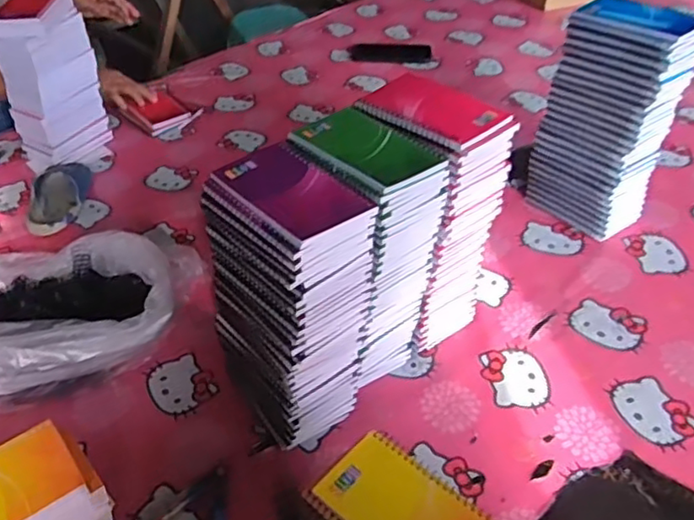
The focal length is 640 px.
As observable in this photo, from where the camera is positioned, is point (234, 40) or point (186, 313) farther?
point (234, 40)

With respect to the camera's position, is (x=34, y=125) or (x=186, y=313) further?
(x=34, y=125)

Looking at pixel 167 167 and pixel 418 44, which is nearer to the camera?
pixel 167 167

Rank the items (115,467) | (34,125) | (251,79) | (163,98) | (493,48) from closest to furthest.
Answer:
(115,467)
(34,125)
(163,98)
(251,79)
(493,48)

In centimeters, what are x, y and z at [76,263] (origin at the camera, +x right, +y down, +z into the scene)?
(-36.6, 0.5, 82.1)

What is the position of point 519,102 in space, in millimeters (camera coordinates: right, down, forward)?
(331, -309, 1298)

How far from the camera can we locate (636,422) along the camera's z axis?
0.738m

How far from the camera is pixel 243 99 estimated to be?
1.292 meters

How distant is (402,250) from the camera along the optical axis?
618 millimetres

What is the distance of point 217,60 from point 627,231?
928mm

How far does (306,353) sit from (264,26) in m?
1.994

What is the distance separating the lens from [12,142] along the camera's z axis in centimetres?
112.4

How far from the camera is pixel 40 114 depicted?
3.273ft

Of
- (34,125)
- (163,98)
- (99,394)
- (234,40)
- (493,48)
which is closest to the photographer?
(99,394)

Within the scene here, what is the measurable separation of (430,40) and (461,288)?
924 millimetres

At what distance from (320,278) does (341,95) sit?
0.835 metres

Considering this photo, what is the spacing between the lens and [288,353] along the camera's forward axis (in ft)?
1.879

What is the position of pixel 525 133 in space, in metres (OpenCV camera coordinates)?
(0.307, -0.222, 1.163)

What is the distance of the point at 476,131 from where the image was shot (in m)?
0.618

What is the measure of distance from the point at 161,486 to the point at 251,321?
0.660 ft

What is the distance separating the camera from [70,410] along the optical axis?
685mm

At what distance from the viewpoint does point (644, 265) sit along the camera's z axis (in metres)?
0.941

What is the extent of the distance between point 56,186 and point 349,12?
0.994 meters
